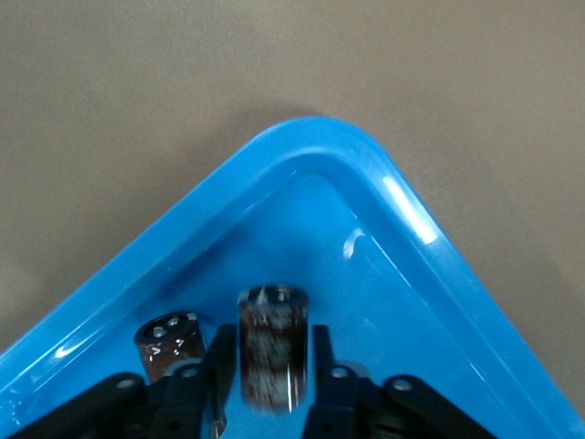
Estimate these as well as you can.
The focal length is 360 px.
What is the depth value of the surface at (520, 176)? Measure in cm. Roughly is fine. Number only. 17
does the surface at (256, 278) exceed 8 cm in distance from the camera Yep.
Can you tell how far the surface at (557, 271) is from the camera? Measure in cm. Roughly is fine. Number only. 18
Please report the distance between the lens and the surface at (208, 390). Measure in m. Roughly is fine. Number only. 0.11
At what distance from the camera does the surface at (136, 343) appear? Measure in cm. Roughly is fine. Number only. 16
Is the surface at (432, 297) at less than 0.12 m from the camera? Nope.
